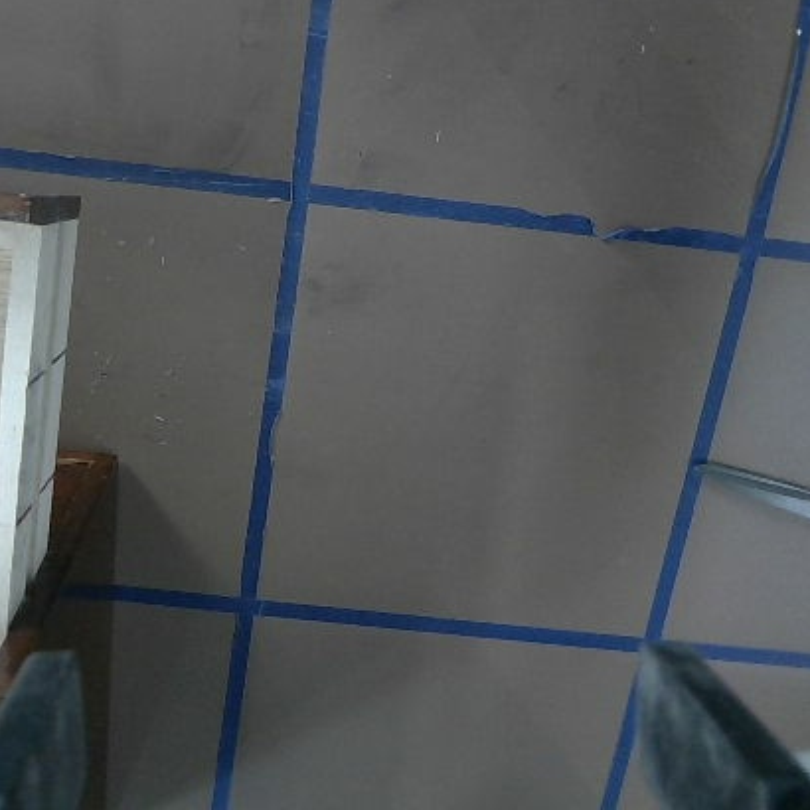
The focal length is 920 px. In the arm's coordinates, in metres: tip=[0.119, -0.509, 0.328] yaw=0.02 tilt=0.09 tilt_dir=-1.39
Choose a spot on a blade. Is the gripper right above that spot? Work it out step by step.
Blade: pixel (797, 498)
Spot straight below the gripper: (302, 329)
Error right in the picture ≈ 0.273 m
Error up in the picture ≈ -0.104 m
Picture right, in the arm's axes = (cos(yaw), sin(yaw)) = (cos(0.02), sin(0.02)) = (1.000, 0.020)
Picture up, in the arm's axes = (-sin(yaw), cos(yaw)) = (-0.020, 1.000)
Move = error right * picture right + error up * picture up = 0.273 * (1.000, 0.020) + (-0.104) * (-0.020, 1.000) = (0.275, -0.099) m
Goal = tip + move = (0.119, -0.509) + (0.275, -0.099) = (0.394, -0.608) m
Length of the move = sqrt(0.275^2 + (-0.099)^2) = 0.292 m
Lined up (within 0.02 m)? 0.292 >= 0.02, so no
